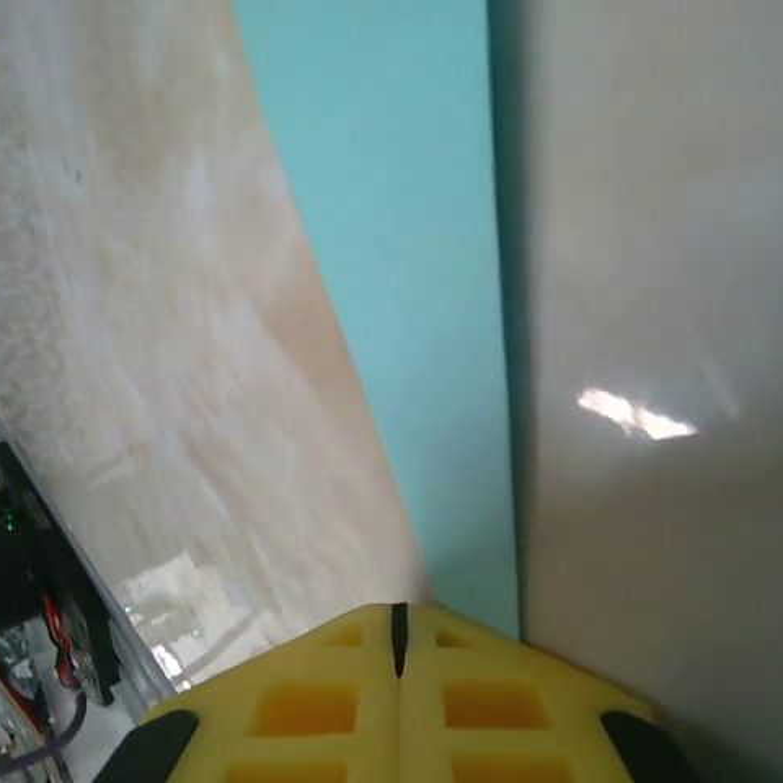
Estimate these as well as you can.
fingertip plane to the teal paper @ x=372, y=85: 11mm
sideways alignment to the teal paper: left: 4mm
